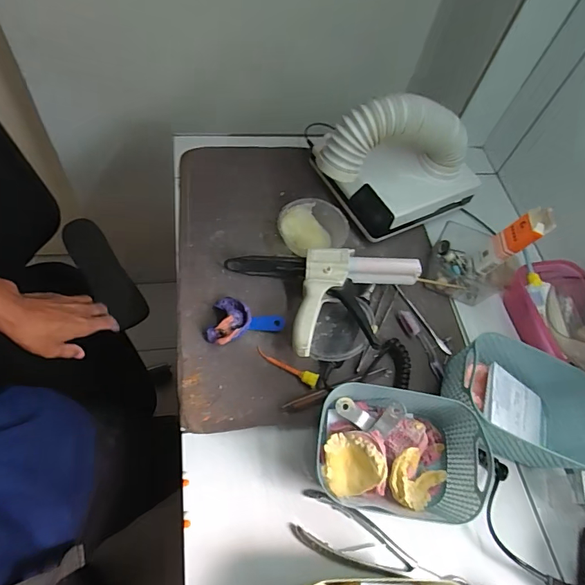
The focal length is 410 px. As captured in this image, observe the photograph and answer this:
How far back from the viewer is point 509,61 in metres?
0.656

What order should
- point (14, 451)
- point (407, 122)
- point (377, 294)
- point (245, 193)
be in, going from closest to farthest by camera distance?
point (14, 451) → point (407, 122) → point (377, 294) → point (245, 193)

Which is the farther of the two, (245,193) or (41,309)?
(245,193)

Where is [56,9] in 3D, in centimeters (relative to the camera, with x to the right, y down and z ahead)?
(-38.9, -46.7, 68.1)

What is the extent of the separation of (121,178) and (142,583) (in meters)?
0.985

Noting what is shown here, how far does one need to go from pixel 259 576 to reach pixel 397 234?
47.8 cm

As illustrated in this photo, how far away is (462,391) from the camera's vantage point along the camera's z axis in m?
0.457

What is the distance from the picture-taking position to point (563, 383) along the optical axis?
0.515 m

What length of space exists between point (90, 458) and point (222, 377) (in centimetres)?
18.2

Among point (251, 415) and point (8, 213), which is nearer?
point (251, 415)

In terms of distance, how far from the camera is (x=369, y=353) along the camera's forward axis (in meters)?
0.541

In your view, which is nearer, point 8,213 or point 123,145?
point 8,213

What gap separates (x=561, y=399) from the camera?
535 mm

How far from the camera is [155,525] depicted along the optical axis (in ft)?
2.578

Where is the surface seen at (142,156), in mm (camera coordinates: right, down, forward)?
(-349, -317, 963)

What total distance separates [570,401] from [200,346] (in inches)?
18.92

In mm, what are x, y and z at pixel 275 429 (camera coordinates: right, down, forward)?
(-20, 161, 486)

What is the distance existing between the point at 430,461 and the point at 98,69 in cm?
88.1

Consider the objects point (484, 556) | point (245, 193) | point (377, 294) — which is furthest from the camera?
point (245, 193)

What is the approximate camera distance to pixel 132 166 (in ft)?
3.220

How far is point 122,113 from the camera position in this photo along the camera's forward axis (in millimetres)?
876

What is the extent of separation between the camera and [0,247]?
2.316ft

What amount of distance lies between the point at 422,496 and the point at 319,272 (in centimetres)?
28.5
